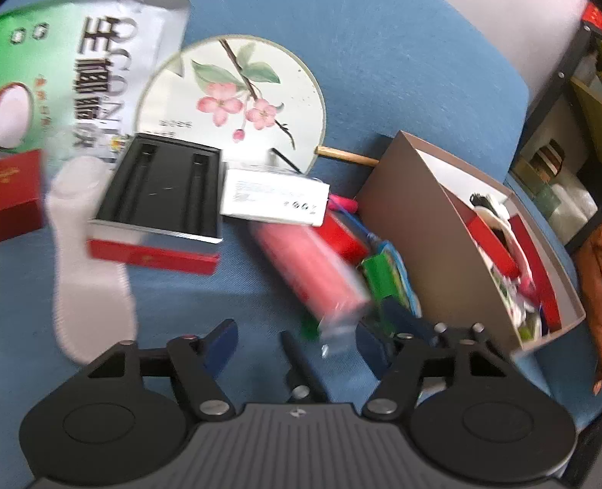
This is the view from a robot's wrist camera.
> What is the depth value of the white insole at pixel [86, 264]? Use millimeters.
~161 mm
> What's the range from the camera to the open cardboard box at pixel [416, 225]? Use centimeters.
~25 cm
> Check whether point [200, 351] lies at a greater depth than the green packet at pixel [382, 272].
Nope
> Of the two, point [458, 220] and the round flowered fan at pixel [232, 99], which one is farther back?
The round flowered fan at pixel [232, 99]
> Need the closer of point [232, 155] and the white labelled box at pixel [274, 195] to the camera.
The white labelled box at pixel [274, 195]
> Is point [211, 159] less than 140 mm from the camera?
Nope
